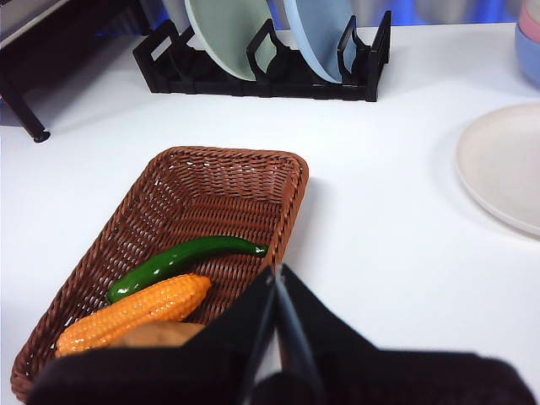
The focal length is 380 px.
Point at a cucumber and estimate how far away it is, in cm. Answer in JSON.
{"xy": [181, 261], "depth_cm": 37.6}
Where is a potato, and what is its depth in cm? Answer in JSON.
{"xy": [156, 337], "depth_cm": 28.5}
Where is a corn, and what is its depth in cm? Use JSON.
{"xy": [136, 315], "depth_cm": 32.3}
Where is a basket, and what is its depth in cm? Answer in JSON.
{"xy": [212, 180], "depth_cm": 46.1}
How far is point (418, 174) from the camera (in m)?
0.454
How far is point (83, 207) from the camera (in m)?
0.511
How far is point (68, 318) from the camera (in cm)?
33.8
